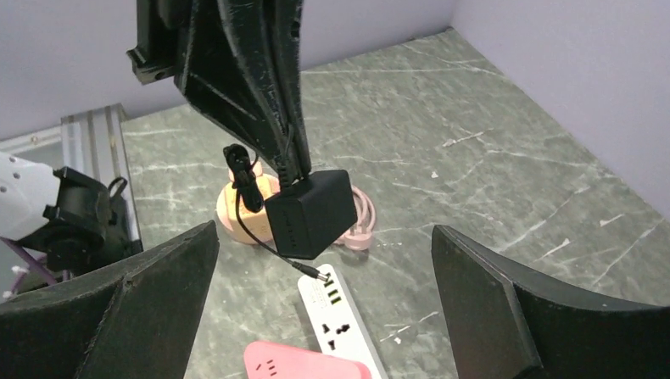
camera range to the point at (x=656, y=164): 0.53 m
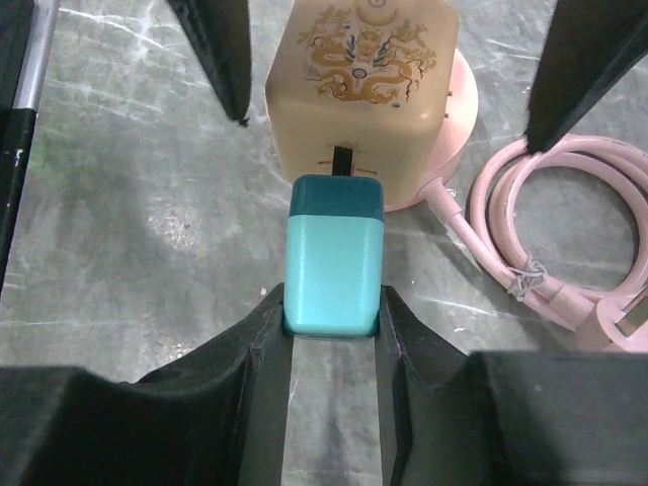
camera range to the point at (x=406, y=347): 0.09 m
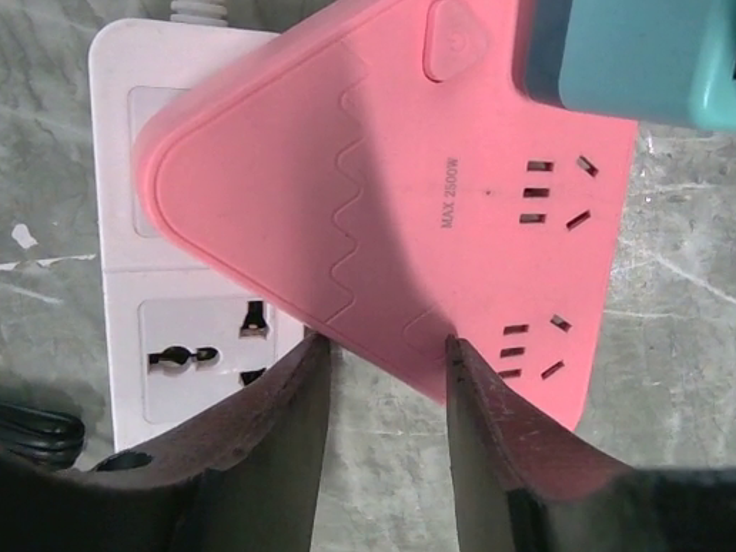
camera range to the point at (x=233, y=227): 0.12 m
